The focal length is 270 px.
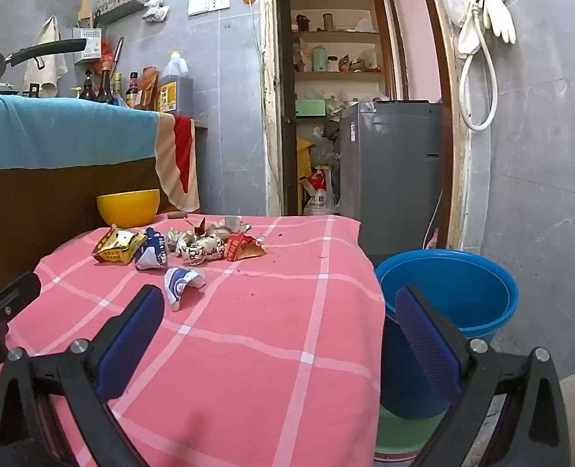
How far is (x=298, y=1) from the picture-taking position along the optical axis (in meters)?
1.66

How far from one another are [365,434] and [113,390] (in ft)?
0.49

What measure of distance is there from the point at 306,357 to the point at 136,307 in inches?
5.38

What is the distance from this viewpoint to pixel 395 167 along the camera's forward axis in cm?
118.7

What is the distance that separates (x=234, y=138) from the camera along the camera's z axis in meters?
0.86

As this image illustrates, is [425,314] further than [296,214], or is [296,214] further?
[296,214]

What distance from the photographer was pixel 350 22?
173.2 cm

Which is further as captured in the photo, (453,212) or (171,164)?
(453,212)

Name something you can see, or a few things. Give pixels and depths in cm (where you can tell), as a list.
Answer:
- green basin (403,436)
- blue bucket (452,296): 48.4 cm
- grey washing machine (390,160): 117.9 cm

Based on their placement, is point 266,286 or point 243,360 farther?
point 266,286

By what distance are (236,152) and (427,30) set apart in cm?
135.2

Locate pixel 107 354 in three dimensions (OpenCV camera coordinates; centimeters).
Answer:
(-5.4, 3.9, 6.3)

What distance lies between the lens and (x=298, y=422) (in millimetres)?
135

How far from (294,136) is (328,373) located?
1633 mm

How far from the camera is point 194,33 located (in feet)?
2.45

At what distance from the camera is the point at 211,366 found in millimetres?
171

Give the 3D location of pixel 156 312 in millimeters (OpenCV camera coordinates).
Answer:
(-55, 35, 101)

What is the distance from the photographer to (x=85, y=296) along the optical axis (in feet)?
0.75
